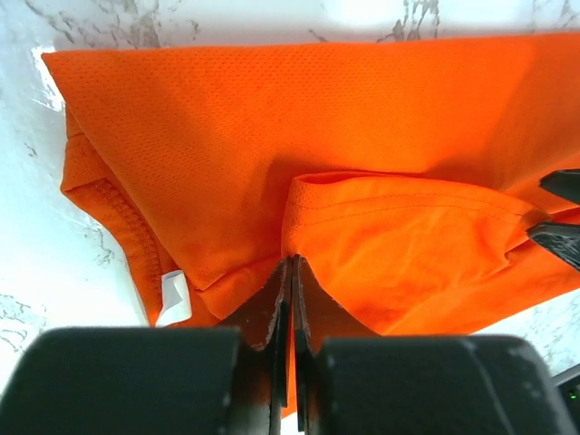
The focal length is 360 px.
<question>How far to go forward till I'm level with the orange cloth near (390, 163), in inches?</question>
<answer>~1.7 inches</answer>
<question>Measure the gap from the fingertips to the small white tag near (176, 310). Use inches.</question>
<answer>~2.1 inches</answer>
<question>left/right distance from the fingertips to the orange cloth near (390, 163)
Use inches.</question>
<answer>right by 1.8 inches</answer>
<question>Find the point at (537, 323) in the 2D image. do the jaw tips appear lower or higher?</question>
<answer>higher</answer>
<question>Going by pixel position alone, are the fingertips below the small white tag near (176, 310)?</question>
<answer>no</answer>
